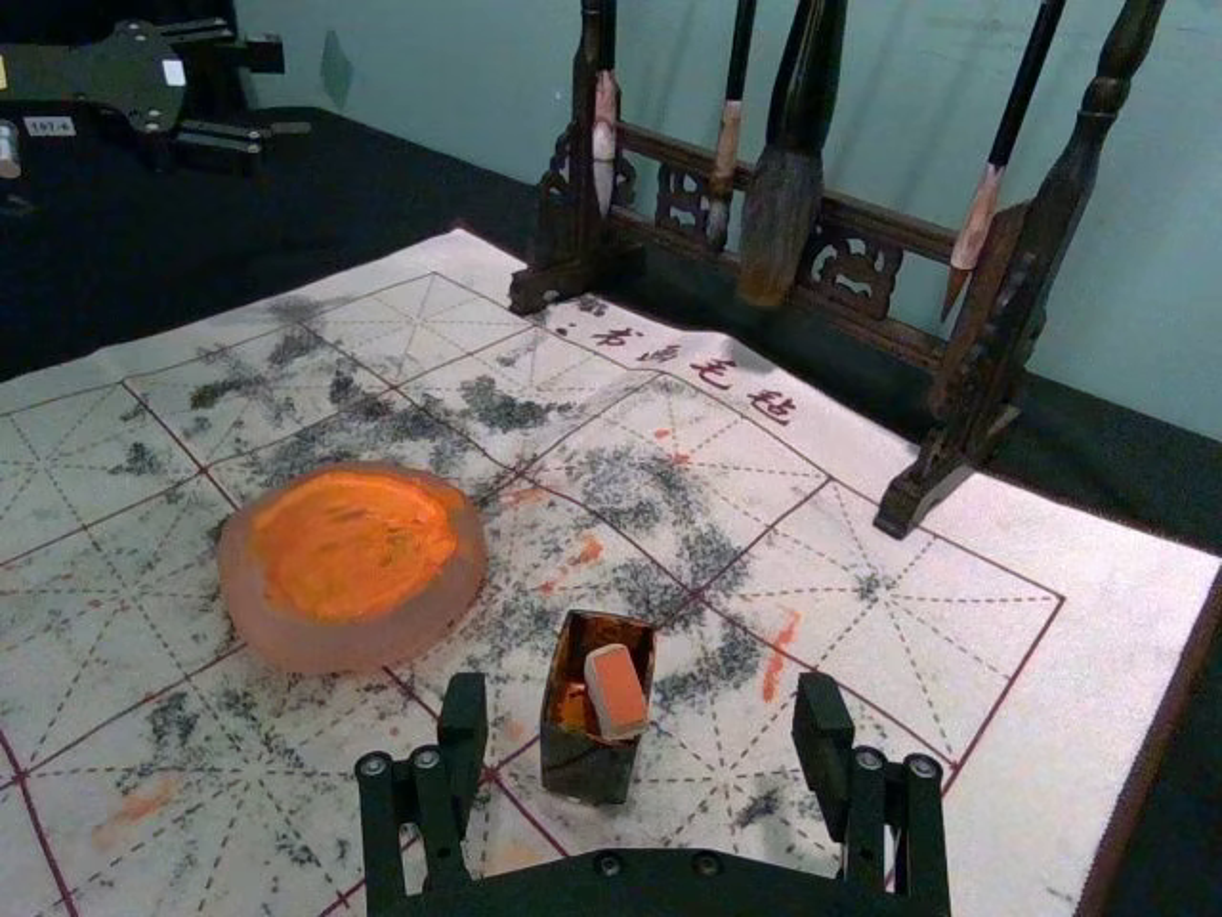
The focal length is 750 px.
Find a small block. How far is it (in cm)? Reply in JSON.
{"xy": [613, 686], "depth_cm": 16.8}
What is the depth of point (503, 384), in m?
0.390
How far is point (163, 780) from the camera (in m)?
0.219
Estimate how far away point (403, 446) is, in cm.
34.8
